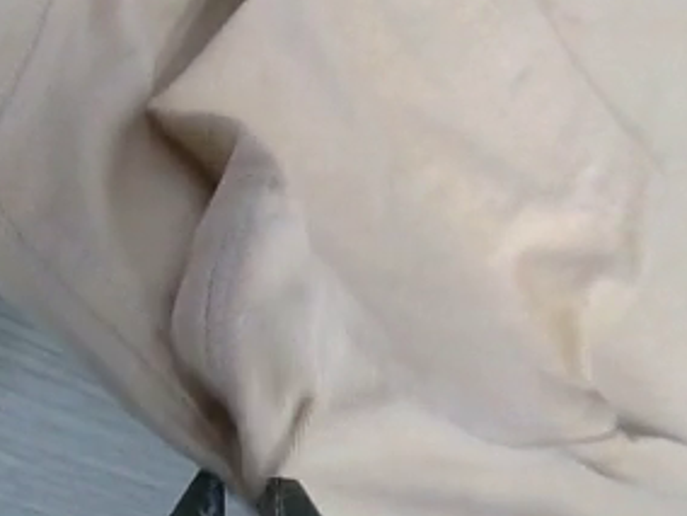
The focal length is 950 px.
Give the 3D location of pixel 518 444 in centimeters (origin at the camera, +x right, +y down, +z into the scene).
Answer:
(5.8, 6.2, 31.7)

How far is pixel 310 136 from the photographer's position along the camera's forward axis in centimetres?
26.3

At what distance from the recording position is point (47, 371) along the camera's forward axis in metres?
0.234

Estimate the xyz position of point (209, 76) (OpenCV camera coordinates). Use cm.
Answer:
(-3.4, -4.5, 24.2)

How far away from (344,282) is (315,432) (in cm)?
4.4

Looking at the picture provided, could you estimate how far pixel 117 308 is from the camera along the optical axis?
0.224 meters

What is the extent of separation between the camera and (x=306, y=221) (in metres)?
0.262

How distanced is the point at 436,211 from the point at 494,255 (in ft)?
0.090

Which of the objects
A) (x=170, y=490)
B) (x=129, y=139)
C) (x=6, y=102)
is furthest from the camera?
(x=170, y=490)

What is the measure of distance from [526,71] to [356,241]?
0.265ft

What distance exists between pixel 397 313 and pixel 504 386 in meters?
0.050

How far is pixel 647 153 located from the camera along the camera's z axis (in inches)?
13.53

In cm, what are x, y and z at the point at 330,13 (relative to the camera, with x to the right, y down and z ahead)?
(-0.4, -6.5, 26.4)

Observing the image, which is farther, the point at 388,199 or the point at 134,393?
the point at 388,199

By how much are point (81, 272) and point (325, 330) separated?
0.226ft

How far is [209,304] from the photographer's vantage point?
222 millimetres

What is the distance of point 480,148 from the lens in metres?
0.299

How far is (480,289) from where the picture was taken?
11.82 inches

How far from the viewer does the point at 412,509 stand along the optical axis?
0.287m

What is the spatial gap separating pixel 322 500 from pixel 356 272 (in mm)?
66

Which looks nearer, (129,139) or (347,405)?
(129,139)

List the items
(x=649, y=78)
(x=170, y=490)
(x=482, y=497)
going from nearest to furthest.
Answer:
(x=170, y=490)
(x=482, y=497)
(x=649, y=78)

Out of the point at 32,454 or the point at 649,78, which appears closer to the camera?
the point at 32,454
